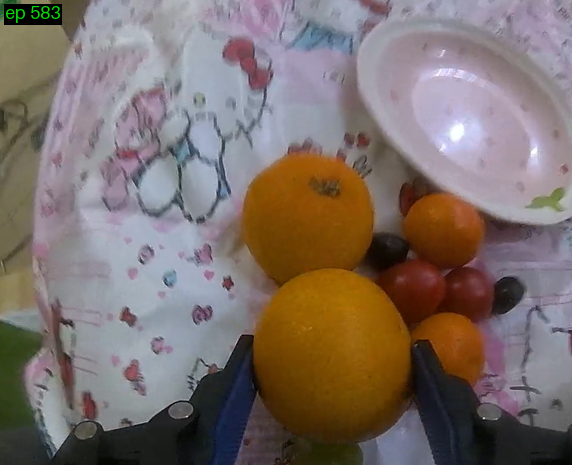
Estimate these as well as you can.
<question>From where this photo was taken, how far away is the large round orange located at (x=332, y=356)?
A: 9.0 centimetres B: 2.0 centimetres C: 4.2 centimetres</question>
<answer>A: 9.0 centimetres</answer>
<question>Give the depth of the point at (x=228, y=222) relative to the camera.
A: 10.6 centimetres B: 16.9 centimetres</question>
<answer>B: 16.9 centimetres</answer>
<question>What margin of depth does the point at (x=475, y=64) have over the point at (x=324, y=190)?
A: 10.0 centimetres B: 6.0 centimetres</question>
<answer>A: 10.0 centimetres</answer>
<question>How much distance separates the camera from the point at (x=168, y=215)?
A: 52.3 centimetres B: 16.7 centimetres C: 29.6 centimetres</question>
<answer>B: 16.7 centimetres</answer>
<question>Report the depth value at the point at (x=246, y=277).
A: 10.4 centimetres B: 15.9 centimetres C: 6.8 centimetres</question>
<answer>B: 15.9 centimetres</answer>
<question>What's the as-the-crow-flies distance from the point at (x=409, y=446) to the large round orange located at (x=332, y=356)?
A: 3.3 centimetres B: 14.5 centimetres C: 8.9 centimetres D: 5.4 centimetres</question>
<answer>C: 8.9 centimetres</answer>
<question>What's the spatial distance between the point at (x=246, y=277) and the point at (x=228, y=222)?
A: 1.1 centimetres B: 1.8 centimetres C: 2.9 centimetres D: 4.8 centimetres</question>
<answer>C: 2.9 centimetres</answer>
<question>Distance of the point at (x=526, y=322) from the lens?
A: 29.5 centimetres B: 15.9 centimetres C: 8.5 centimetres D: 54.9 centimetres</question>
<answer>B: 15.9 centimetres</answer>
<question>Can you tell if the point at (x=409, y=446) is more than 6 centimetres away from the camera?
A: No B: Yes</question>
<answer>B: Yes</answer>
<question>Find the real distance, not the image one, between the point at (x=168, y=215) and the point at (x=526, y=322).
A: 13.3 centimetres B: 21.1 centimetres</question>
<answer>B: 21.1 centimetres</answer>
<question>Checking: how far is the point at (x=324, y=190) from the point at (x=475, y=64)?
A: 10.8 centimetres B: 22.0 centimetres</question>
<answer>B: 22.0 centimetres</answer>
